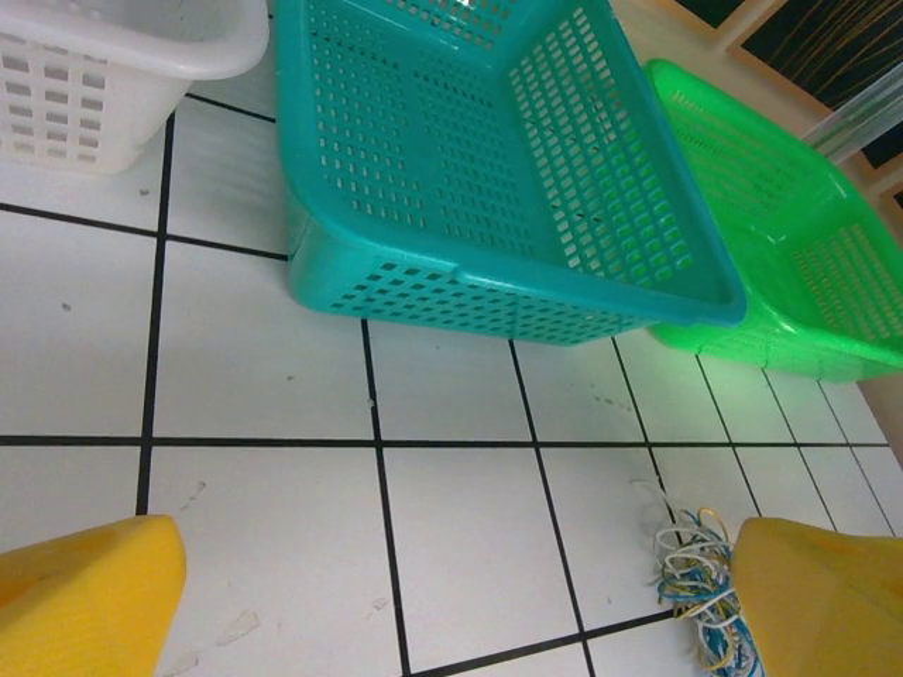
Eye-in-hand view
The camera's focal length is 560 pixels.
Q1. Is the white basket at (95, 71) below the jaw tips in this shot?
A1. No.

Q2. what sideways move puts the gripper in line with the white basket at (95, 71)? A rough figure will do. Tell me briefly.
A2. My estimate is 12 centimetres to the left.

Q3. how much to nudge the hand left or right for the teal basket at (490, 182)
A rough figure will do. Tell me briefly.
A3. 3 centimetres to the right, more or less.

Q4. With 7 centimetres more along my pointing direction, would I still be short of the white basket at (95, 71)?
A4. yes

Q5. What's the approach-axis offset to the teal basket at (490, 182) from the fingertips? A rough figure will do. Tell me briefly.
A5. Around 35 centimetres to go.

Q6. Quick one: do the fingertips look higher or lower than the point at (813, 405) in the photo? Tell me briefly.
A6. The fingertips are lower in the photo.

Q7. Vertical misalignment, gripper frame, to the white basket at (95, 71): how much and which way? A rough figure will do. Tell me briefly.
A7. Should be 7 centimetres up.

